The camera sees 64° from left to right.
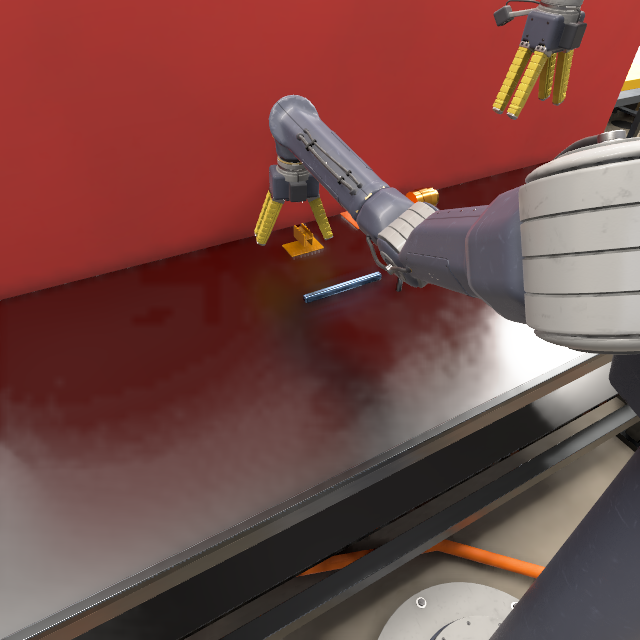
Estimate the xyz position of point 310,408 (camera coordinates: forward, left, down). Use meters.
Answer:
(0.789, 0.015, 0.137)

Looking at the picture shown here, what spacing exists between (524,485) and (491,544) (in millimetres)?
266

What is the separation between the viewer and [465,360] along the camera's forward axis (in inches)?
34.76

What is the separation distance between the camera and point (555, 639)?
73.2cm

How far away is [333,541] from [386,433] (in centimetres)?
48.8

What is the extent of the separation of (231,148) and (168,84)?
6.61 inches

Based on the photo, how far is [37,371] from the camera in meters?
0.82

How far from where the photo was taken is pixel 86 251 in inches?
38.50

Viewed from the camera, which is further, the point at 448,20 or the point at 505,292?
the point at 448,20

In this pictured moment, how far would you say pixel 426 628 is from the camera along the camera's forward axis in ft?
4.15

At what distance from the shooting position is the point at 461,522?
1.24 metres

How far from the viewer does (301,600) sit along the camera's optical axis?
1083 millimetres

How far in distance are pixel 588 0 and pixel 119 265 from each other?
126.6 centimetres

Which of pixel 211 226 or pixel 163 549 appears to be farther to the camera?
pixel 211 226

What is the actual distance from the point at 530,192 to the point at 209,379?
62.3 cm

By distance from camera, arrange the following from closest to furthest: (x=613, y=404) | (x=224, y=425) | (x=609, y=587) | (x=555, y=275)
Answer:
(x=555, y=275), (x=609, y=587), (x=224, y=425), (x=613, y=404)

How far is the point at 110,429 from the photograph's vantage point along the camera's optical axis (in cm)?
74.4

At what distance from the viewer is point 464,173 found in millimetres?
1382

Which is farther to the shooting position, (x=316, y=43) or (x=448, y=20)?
(x=448, y=20)

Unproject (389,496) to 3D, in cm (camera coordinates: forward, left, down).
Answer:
(121.0, -16.5, 42.0)

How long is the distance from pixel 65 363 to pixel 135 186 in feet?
1.14

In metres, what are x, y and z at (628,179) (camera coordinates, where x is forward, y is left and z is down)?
(0.269, -0.163, -0.074)

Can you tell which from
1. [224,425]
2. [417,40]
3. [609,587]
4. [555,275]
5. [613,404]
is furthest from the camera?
[613,404]
